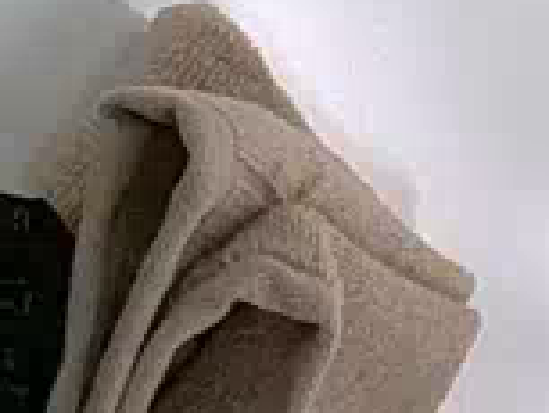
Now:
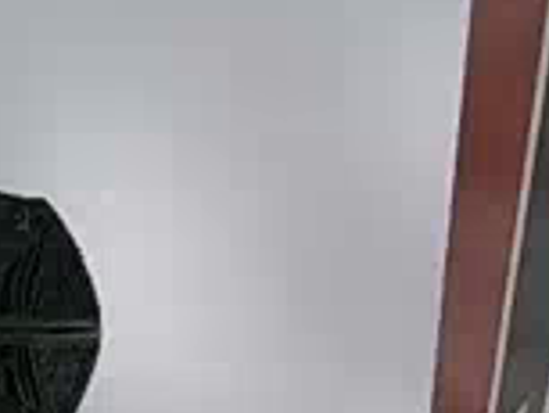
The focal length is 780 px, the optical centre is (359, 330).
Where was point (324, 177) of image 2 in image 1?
out of view
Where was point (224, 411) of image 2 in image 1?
out of view
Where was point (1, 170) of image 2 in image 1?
out of view
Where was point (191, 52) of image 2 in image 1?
out of view
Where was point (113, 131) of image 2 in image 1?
out of view
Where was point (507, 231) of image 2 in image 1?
out of view
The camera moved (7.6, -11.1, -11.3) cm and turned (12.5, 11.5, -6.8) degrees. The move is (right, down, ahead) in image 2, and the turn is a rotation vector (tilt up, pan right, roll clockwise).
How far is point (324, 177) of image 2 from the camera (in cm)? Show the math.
Same point in image 1: out of view, so can't triangulate
Estimated depth: about 46.4 cm
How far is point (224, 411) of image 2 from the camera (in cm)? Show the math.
Same point in image 1: out of view, so can't triangulate
Estimated depth: about 45.3 cm
